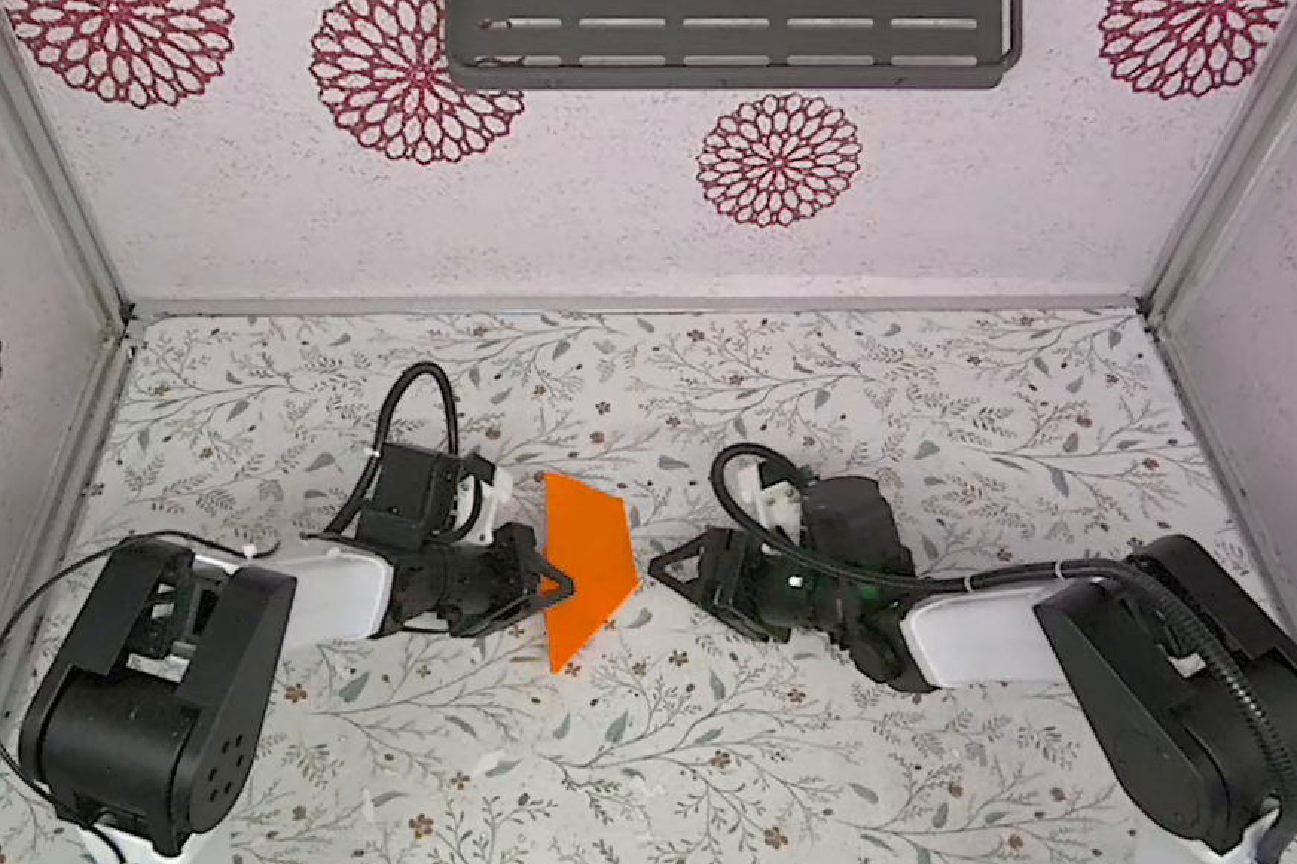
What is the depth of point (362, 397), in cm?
116.3
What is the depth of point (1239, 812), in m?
0.51
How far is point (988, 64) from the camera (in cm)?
95.5
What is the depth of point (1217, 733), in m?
0.51
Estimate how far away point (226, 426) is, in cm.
114.0
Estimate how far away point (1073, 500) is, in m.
1.08
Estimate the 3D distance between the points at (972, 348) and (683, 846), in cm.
63.7
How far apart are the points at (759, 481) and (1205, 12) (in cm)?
60.6
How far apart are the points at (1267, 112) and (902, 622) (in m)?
0.69
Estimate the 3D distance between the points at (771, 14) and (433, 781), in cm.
70.8
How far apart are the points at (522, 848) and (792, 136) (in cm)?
72.1
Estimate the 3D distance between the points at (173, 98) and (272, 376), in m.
0.29
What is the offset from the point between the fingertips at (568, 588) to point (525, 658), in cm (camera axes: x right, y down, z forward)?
-3.8, 6.2, 0.1
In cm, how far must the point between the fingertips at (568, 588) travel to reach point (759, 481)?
19.2
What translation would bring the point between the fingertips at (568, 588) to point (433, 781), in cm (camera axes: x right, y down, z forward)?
-10.8, 14.5, -7.6
